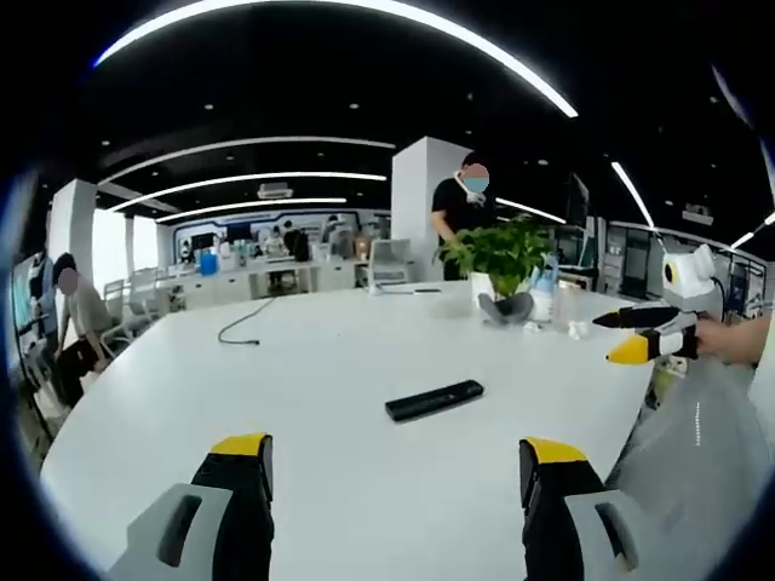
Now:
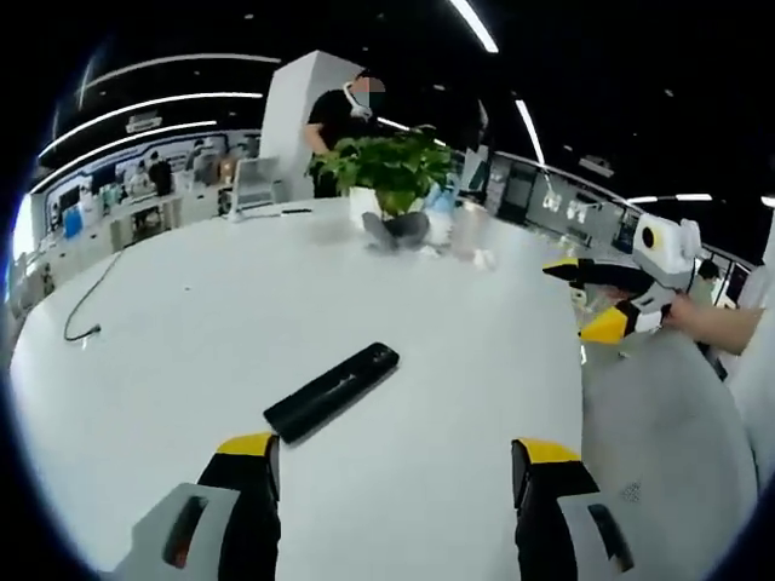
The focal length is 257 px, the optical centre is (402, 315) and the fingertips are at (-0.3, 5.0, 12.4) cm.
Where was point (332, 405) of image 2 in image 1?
[433, 407]
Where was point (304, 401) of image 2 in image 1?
[415, 401]
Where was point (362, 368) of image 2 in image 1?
[459, 393]
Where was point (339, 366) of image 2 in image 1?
[444, 388]
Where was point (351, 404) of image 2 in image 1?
[445, 411]
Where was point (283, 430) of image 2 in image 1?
[397, 412]
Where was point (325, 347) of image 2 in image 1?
[437, 380]
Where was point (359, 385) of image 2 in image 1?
[453, 401]
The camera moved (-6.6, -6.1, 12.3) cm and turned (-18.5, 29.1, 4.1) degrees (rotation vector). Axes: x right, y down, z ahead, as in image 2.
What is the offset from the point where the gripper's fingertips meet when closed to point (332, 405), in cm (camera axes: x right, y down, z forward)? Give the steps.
Match in image 1: (433, 407)
Lens distortion: small
Without the rotation = (433, 407) rotated by (18.5, -29.1, -4.1) degrees = (302, 324)
Disparity in y = 324 - 405 = -81 px
Pixels from centre = 324 - 315 = 9 px
Depth = (focal length * move down - pixels from centre * move ahead) / disparity = (257 * (-6.1) - 9 * 12.3) / (-81) = (-1567.7 - 110.7) / (-81) = -1678.4 / (-81) = 20.7 cm
Right of the camera ~ -6.0 cm
Down from the camera ~ 7.8 cm
From the fingertips = (right, down, depth) - fingertips = (-6.0, 7.8, 20.7) - (-0.3, 5.0, 12.4) = (-5.7, 2.8, 8.3) cm
Would closing now pinch that exact spot? no
